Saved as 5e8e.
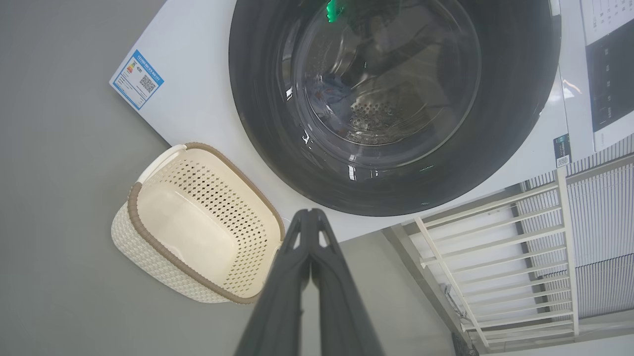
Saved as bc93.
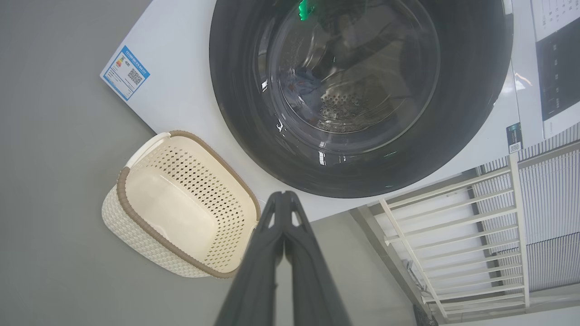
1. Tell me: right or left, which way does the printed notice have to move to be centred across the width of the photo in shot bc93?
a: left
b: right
b
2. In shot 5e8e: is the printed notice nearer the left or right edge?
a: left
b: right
a
